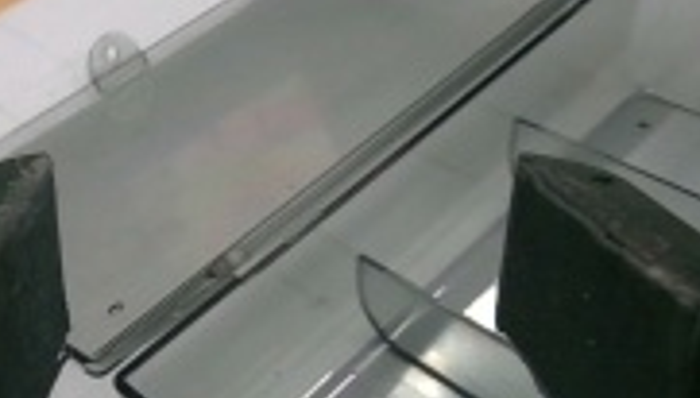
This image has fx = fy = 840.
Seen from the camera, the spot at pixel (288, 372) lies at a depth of 18.0 cm.
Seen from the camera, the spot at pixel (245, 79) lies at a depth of 27.2 cm.
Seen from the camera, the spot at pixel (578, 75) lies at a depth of 23.2 cm.
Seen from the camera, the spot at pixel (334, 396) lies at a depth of 18.2 cm.
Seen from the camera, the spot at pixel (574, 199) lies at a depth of 9.8 cm.
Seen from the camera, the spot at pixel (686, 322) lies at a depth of 7.8 cm.
